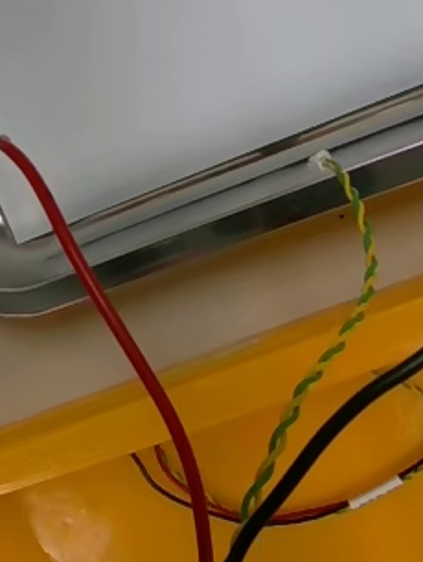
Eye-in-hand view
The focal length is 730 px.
Prompt: Going by depth from the camera, is the spot at (59, 522) the nearer one relative to the spot at (129, 270)?
Response: No.

Prompt: Give me the depth of the spot at (278, 546).
Response: 30.1cm.

Prompt: Less than 10cm from the camera: is that where the spot at (416, 450) is?
Response: No.

Prompt: Quick one: the spot at (374, 340) nearer the lens than the spot at (157, 307)?
Response: Yes.

